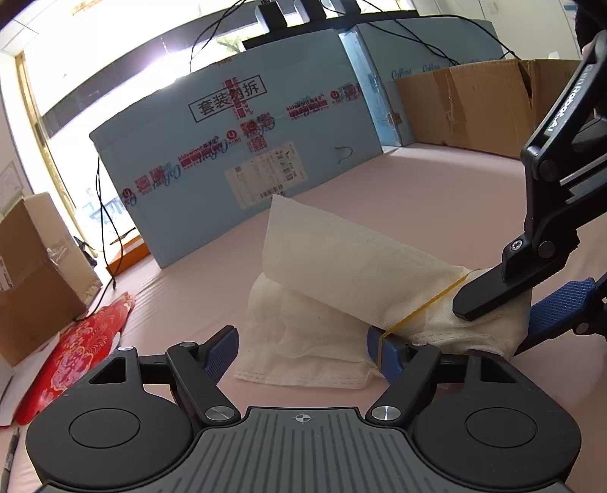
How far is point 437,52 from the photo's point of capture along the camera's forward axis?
0.447m

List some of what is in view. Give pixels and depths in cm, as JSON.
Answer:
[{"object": "pale pink table", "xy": [417, 181], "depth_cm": 35.0}]

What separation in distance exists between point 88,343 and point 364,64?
692 millimetres

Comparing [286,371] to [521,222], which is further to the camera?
[521,222]

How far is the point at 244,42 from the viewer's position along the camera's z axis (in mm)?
385

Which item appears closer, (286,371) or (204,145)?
(286,371)

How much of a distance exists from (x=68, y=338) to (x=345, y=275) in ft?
1.684

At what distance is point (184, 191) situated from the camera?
0.423m

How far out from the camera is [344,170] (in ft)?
1.651

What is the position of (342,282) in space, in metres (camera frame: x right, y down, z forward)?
(0.017, 0.009, 0.126)

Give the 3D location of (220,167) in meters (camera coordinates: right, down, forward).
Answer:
(-0.137, -0.153, 0.431)

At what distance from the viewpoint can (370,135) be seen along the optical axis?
19.47 inches

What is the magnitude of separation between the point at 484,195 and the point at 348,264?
0.230m

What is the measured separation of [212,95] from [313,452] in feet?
1.573

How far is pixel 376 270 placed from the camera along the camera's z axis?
12.0cm

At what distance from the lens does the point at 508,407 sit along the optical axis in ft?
0.163

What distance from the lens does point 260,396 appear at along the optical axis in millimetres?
162

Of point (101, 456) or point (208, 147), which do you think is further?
point (208, 147)
